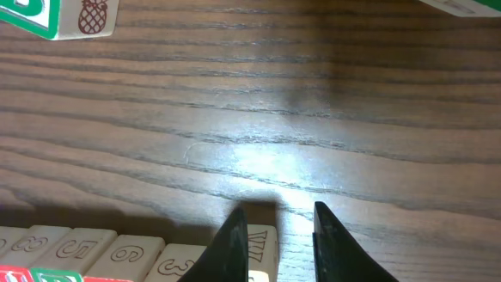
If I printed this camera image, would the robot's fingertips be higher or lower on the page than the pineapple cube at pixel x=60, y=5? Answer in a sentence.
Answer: The robot's fingertips are lower in the camera image.
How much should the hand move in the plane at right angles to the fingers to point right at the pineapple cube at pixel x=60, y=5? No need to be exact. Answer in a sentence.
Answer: Before approaching the pineapple cube at pixel x=60, y=5, the arm must first move 7cm to the left and 7cm up.
